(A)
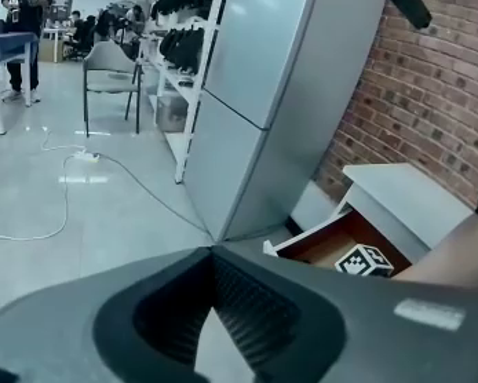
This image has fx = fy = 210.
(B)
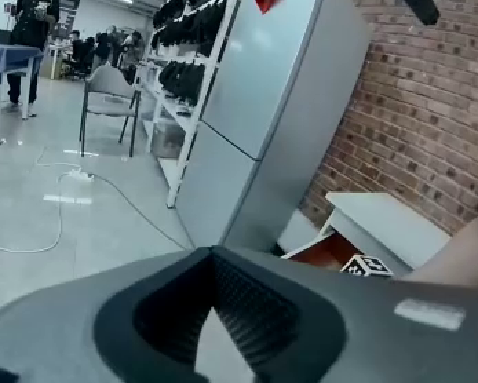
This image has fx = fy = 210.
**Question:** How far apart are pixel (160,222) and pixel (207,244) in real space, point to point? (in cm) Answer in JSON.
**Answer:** {"value_cm": 38.2}

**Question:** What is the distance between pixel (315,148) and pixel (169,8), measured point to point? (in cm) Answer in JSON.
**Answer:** {"value_cm": 247.7}

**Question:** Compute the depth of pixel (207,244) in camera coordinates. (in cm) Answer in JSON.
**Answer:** {"value_cm": 113.2}

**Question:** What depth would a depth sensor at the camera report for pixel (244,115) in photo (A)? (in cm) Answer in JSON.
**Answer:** {"value_cm": 78.6}

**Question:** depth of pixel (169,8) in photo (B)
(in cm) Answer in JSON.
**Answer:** {"value_cm": 184.8}

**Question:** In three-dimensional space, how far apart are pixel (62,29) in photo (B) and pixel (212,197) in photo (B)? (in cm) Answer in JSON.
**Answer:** {"value_cm": 585.2}

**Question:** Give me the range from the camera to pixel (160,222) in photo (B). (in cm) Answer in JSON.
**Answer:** {"value_cm": 130.1}

